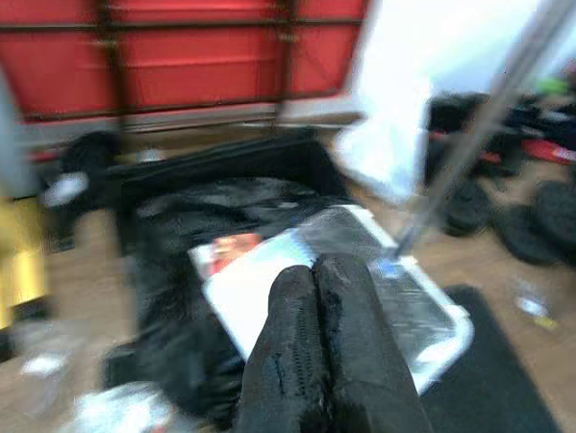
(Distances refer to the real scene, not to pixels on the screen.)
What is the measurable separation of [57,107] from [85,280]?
406 mm

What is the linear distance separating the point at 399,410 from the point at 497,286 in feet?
3.835

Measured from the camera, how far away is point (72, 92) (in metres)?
0.884

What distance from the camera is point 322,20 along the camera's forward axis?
951 millimetres

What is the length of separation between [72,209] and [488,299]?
1118 millimetres

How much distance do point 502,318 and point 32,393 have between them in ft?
3.565

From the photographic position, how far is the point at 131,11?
79.3cm

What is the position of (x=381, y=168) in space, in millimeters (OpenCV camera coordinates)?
(286, -144, 1158)

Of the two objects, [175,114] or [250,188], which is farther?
[175,114]

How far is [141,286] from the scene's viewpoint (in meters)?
0.647

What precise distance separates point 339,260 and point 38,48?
953 millimetres

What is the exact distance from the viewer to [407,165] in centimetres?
114.7

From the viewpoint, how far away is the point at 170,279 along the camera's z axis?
0.699 meters

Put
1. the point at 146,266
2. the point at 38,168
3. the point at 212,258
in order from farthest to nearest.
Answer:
the point at 38,168 → the point at 212,258 → the point at 146,266

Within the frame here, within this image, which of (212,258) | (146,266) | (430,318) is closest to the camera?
(430,318)

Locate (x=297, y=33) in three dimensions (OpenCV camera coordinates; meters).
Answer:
(0.026, -0.442, 0.923)

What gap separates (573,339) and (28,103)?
1464 millimetres

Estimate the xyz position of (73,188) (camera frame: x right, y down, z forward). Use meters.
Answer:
(-0.539, -0.072, 0.986)

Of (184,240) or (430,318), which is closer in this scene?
(430,318)

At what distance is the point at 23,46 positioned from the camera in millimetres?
787

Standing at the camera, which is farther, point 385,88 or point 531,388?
point 385,88

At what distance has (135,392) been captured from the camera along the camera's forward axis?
0.756 meters

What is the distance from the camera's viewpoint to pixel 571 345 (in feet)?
3.266
